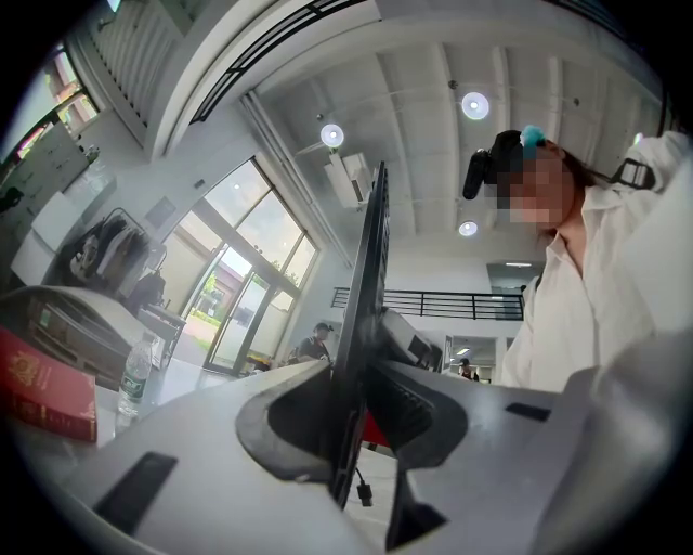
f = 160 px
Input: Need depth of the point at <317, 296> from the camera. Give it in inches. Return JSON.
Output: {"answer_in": 209.9}
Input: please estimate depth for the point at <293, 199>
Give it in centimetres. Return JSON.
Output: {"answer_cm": 422.3}
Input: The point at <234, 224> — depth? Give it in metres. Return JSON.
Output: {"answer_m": 3.060}
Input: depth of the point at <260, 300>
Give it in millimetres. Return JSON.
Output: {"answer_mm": 3728}
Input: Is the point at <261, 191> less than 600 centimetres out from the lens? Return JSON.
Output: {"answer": true}
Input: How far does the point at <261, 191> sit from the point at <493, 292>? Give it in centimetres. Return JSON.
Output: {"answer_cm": 728.0}
